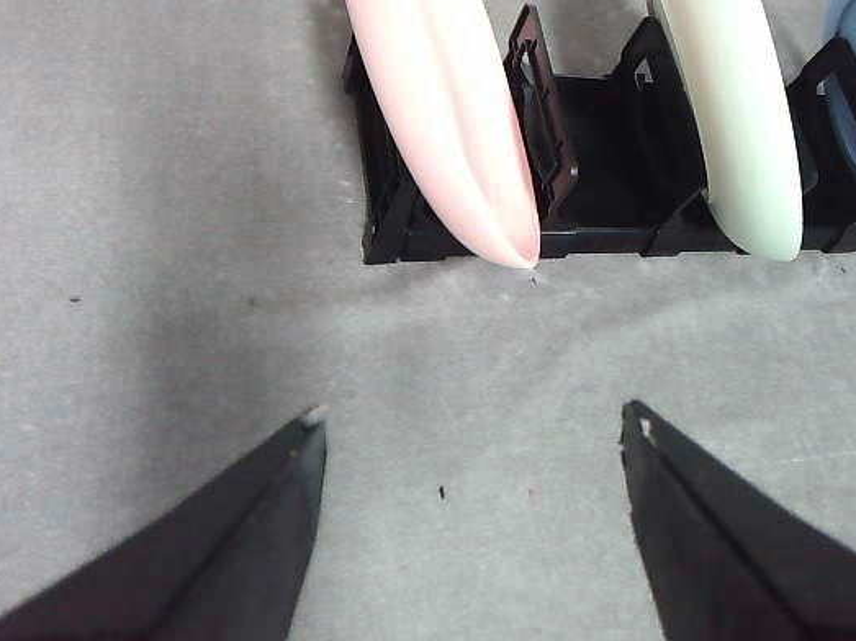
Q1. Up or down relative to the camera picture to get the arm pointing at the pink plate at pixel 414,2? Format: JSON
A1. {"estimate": "up"}

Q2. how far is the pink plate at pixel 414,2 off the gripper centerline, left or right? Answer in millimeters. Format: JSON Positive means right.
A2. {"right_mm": -23}

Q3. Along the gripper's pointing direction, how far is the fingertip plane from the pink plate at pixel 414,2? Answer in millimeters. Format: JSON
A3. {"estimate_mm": 172}

